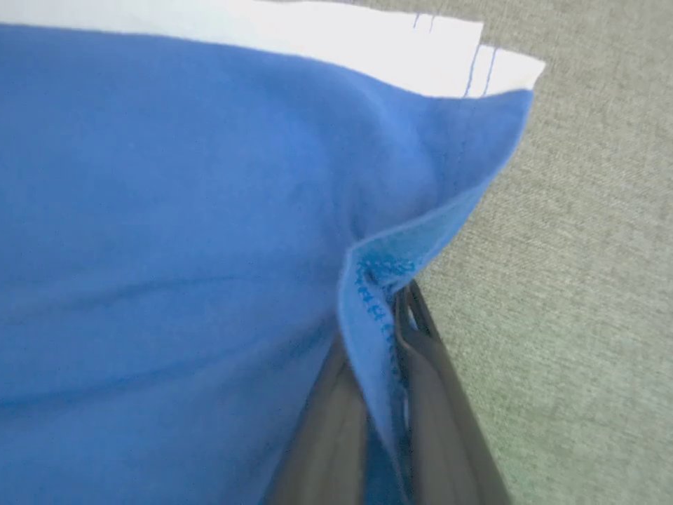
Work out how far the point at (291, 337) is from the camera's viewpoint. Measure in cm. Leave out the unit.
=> 9.8
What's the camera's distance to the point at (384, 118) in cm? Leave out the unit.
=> 10.0
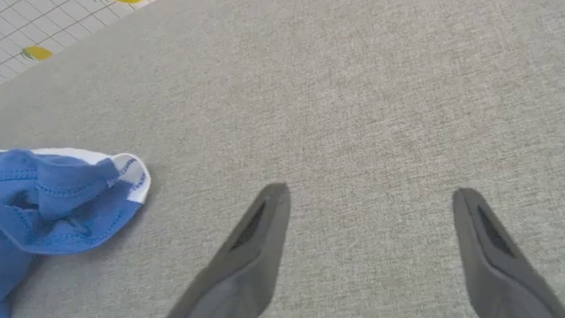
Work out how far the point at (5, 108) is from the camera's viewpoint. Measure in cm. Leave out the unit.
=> 46.2
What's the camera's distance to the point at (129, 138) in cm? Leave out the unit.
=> 29.0
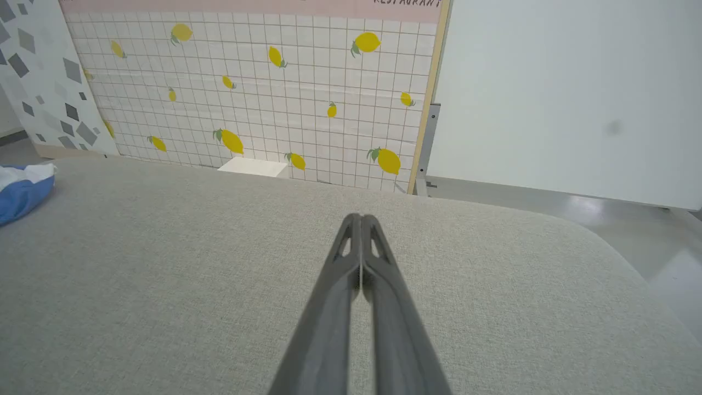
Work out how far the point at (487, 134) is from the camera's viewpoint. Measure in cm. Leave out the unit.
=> 100.6
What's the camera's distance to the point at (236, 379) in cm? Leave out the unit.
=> 20.3
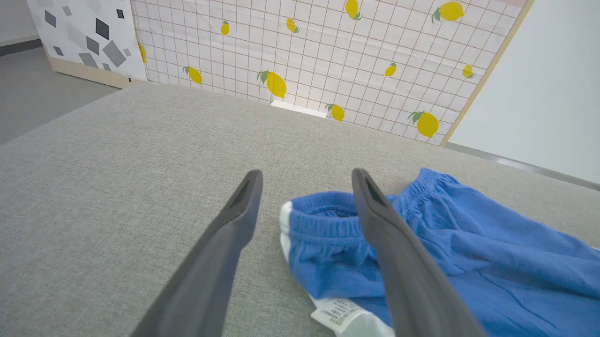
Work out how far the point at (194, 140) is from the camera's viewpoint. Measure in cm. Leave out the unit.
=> 27.8
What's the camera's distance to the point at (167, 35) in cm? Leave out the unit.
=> 85.5
